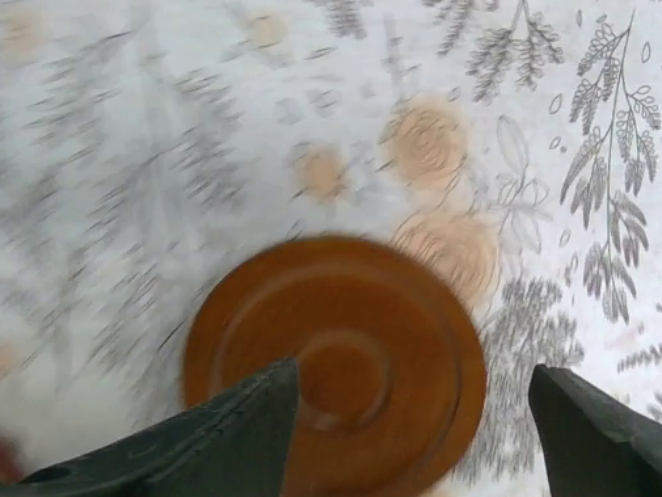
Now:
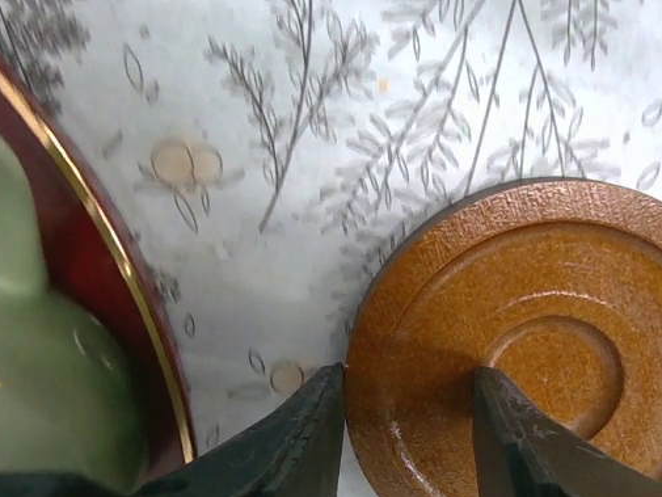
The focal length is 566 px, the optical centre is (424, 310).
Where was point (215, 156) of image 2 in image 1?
[13, 350]
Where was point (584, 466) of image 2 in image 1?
on the gripper
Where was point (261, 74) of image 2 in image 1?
[23, 290]
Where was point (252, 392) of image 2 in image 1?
hidden
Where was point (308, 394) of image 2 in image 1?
on the gripper
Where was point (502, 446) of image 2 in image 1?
on the gripper
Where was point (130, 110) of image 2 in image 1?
out of view
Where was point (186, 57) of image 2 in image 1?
out of view
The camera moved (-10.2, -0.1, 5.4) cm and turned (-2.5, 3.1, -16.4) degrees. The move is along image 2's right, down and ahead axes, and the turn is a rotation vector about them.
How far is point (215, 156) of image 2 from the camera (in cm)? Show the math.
Match in image 1: (13, 350)
Lens distortion: small
With the camera's turn undone = (13, 350) rotated by (2.5, -3.1, 16.4) degrees = (-27, 199)
Shift in x = -27 − 215 = -242 px
Pixels from centre = -27 − 424 = -451 px
Depth = (focal length × move right − pixels from centre × move ahead) / shift = (566 × (-10.2) − (-451) × 5.4) / (-242) = (-5773.2 − (-2435.4)) / (-242) = -3337.8 / (-242) = 13.8 cm
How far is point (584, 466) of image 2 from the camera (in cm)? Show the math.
Match in image 1: it moves with the camera, so can't triangulate
Estimated depth ≈ 8.1 cm
